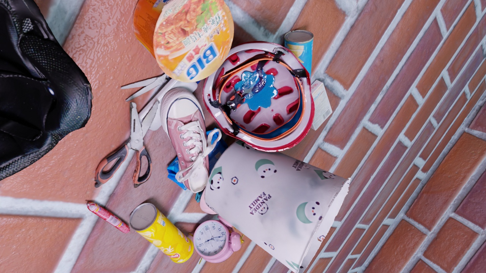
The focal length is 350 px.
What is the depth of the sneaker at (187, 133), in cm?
70.7
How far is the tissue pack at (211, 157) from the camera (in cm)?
82.4
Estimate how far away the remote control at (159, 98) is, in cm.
69.3
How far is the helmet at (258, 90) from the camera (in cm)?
74.4
